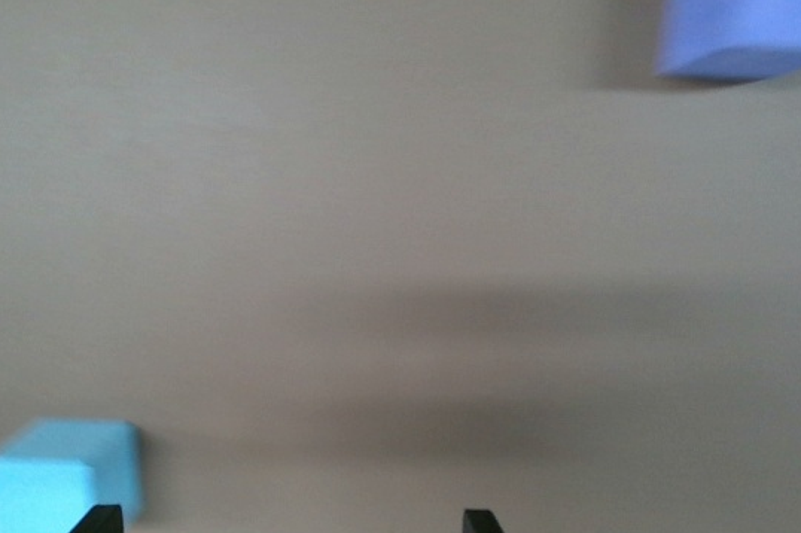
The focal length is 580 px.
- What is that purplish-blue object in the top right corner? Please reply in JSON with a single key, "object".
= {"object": "block"}
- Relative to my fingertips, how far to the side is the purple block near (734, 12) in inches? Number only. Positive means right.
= 7.6
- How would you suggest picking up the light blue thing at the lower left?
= Gently, by two opposite sides
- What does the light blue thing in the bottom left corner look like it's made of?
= Possibly foam
